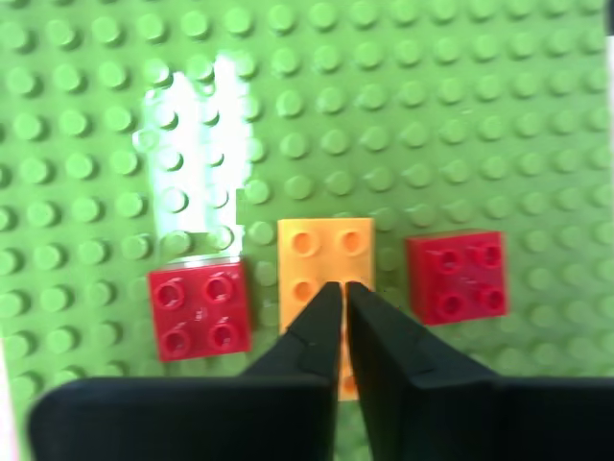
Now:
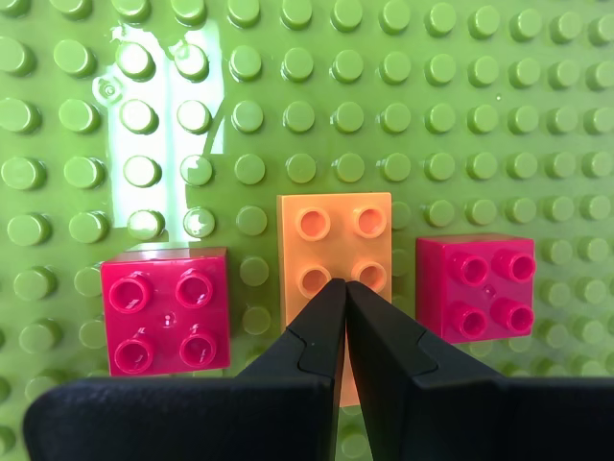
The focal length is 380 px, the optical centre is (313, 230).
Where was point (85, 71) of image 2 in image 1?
[128, 128]
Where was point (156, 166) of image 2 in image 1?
[185, 195]
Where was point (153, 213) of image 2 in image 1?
[185, 232]
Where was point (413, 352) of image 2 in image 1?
on the gripper
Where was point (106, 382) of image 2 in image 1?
on the gripper
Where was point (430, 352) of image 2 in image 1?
on the gripper
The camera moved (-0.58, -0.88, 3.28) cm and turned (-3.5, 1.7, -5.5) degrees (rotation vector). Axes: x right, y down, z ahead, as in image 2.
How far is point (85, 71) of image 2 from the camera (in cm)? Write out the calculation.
Same point in image 1: (128, 128)
Lens distortion: small
Without the rotation = (128, 128) rotated by (3.5, -1.7, 5.5) degrees = (122, 82)
Parallax in x = 122 − 85 = 37 px
Pixels from centre = 122 − 313 = -191 px
Depth = (focal length × move right − pixels from centre × move ahead) ÷ parallax = (380 × (-0.58) − (-191) × 3.28) ÷ 37 = (-220.4 − (-626.48)) ÷ 37 = 406.08 ÷ 37 = 11.0 cm
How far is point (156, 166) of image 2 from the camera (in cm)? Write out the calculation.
Same point in image 1: (185, 195)
Lens distortion: small
Without the rotation = (185, 195) rotated by (3.5, -1.7, 5.5) degrees = (176, 158)
Parallax in x = 176 − 156 = 20 px
Pixels from centre = 176 − 313 = -137 px
Depth = (focal length × move right − pixels from centre × move ahead) ÷ parallax = (380 × (-0.58) − (-137) × 3.28) ÷ 20 = (-220.4 − (-449.36)) ÷ 20 = 228.96 ÷ 20 = 11.4 cm
